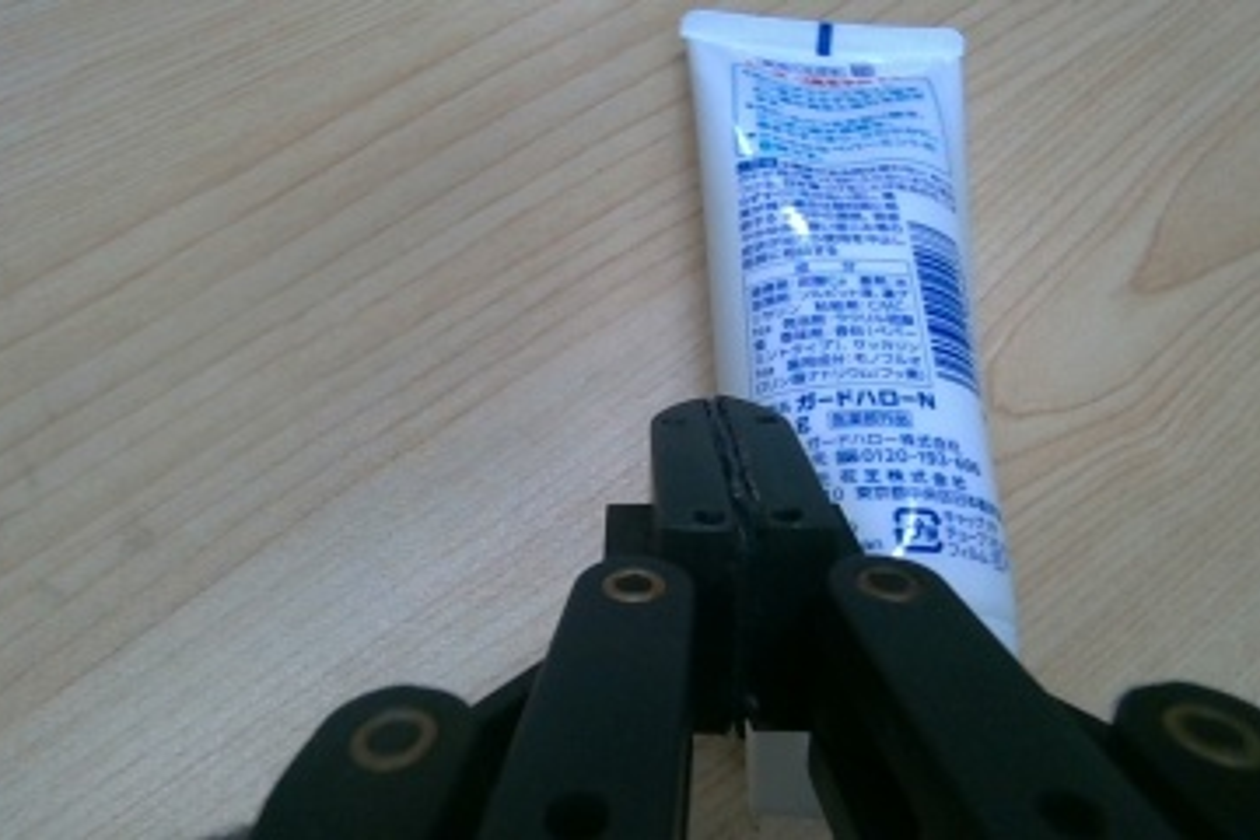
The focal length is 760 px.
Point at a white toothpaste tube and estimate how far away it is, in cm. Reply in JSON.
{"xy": [827, 96], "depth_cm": 14.8}
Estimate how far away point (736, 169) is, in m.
0.137
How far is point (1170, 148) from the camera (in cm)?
16.6
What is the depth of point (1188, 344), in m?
0.150
